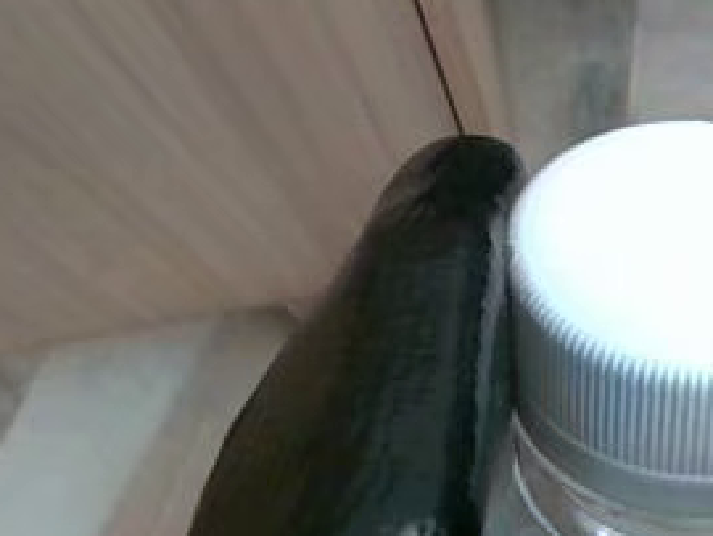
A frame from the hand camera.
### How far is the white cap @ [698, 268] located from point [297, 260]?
62.3 cm

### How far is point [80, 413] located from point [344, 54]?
50.3 cm

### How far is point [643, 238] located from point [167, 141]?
46.2 cm

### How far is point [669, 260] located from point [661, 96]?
81.0 cm

